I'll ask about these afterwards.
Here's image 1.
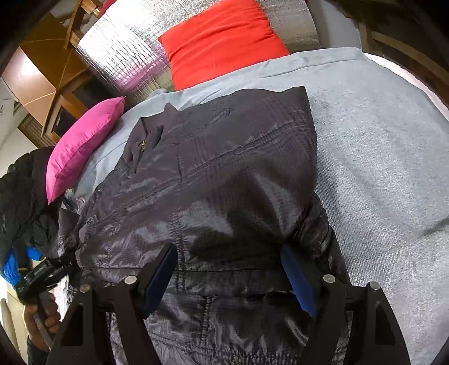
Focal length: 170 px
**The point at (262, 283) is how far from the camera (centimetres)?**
11.3 cm

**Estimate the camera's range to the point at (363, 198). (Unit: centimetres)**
11.4 cm

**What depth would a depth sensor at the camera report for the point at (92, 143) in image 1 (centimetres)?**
39.4 cm

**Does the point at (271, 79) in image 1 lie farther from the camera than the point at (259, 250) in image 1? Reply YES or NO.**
YES

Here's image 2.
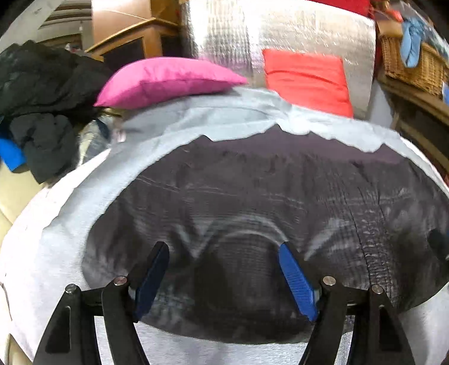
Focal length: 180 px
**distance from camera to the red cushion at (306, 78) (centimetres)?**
65.2 cm

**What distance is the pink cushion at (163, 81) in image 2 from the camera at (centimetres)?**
39.3 cm

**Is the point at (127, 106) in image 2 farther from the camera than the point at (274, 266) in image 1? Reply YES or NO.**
YES

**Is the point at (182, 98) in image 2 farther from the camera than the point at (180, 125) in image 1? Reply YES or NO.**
YES

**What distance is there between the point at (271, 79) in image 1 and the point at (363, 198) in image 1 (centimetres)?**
28.3 cm

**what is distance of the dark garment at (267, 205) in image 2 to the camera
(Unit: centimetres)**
17.2 cm

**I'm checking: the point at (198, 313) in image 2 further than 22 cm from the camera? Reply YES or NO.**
NO

